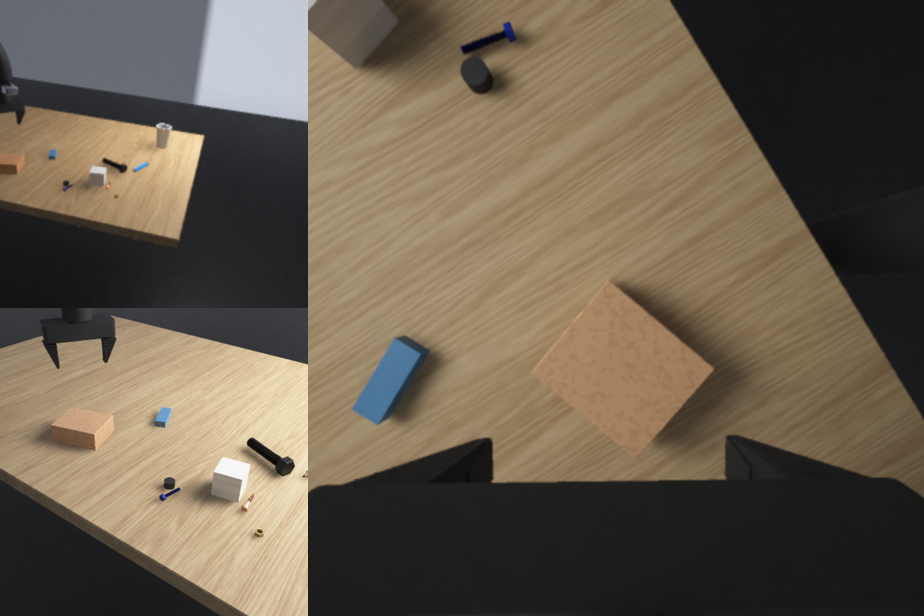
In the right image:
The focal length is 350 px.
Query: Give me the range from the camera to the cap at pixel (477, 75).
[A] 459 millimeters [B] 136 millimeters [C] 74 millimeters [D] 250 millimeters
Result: D
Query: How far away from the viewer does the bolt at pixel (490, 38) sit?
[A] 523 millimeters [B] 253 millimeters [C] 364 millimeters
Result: B
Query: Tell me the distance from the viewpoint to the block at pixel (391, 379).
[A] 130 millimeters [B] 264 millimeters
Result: B
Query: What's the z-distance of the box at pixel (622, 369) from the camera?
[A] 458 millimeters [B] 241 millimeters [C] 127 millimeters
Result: B
